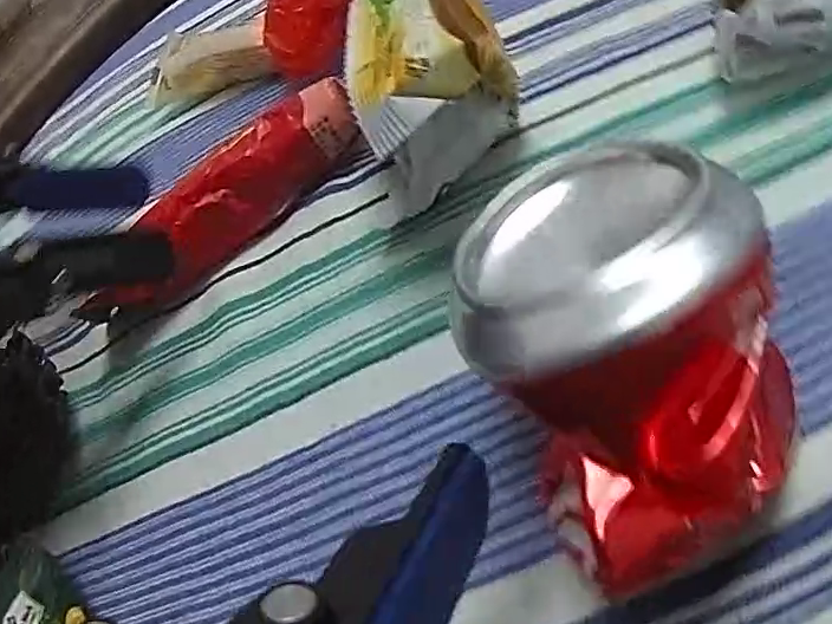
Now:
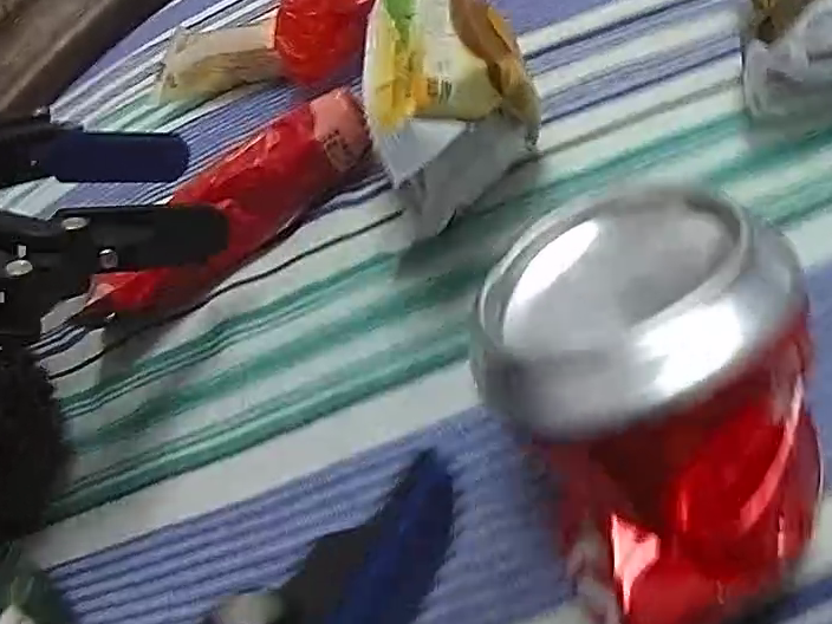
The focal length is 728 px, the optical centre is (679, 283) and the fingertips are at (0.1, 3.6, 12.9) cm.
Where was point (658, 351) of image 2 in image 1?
[620, 290]
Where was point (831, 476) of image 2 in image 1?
[807, 419]
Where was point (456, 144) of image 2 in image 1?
[437, 120]
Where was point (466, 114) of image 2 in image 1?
[445, 91]
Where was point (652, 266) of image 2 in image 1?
[621, 218]
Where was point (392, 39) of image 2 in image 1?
[373, 24]
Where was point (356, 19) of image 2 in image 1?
[340, 11]
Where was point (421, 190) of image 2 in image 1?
[407, 167]
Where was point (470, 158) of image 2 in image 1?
[454, 135]
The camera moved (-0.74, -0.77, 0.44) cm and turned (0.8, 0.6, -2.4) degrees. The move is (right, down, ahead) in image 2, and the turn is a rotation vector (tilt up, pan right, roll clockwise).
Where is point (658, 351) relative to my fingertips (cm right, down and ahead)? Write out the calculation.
Match in image 1: (620, 290)
Lens distortion: small
Corrected for the turn = (620, 290) rotated by (-0.8, -0.6, 2.4) degrees = (612, 298)
Disparity in y = 298 - 351 = -53 px
Pixels from centre = 298 - 283 = 15 px
Depth = (focal length * move down - pixels from centre * move ahead) / disparity = (728 * (-0.77) - 15 * 0.44) / (-53) = (-560.56 - 6.6) / (-53) = -567.16 / (-53) = 10.7 cm
Right of the camera = (x - centre x) * depth / focal length = (658 - 679) * 10.7 / 728 = -0.3 cm
Down from the camera = (y - centre y) * depth / focal length = (351 - 283) * 10.7 / 728 = 1.0 cm
From the fingertips = (right, down, depth) - fingertips = (-0.3, 1.0, 10.7) - (0.1, 3.6, 12.9) = (-0.4, -2.6, -2.2) cm
Is that point where the fingertips would close? no
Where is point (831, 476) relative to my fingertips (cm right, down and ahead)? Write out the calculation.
Match in image 1: (807, 419)
Lens distortion: too large to triangulate
Estimated depth: about 14.1 cm
Right of the camera: about 3.1 cm
Down from the camera: about 3.9 cm
From the fingertips = (right, down, depth) - fingertips = (3.1, 3.9, 14.1) - (0.1, 3.6, 12.9) = (3.0, 0.3, 1.2) cm
Is that point where the fingertips would close? maybe
